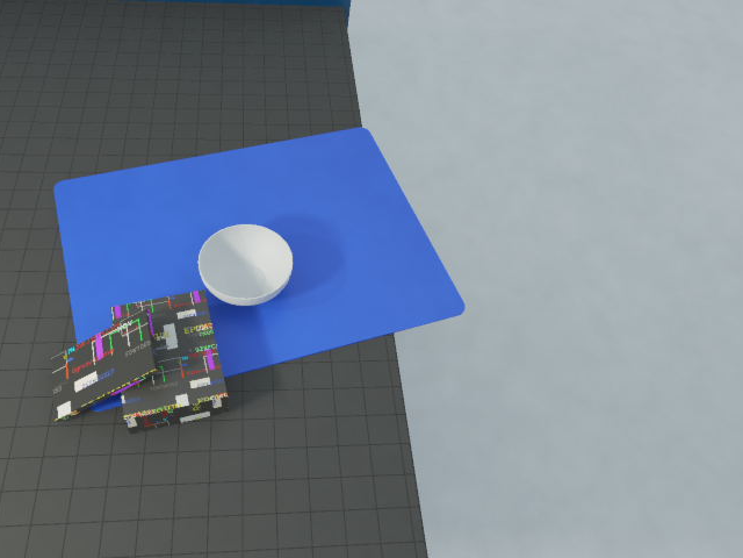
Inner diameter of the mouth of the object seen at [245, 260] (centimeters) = 9.8
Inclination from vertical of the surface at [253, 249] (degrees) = 49
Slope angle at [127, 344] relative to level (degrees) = 29
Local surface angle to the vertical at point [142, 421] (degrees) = 1
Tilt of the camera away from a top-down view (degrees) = 37
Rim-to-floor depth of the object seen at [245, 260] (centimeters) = 3.7
